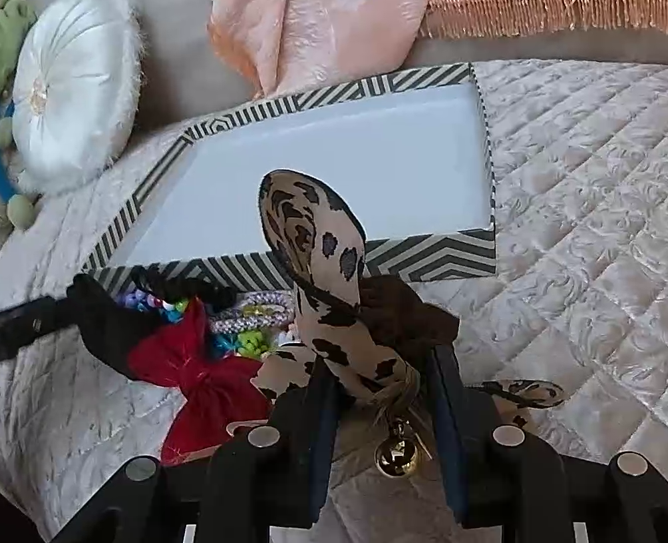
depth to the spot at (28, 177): 0.633 m
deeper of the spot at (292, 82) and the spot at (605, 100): the spot at (292, 82)
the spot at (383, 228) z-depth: 0.267 m
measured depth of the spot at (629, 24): 0.287 m
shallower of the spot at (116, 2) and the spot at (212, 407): the spot at (212, 407)
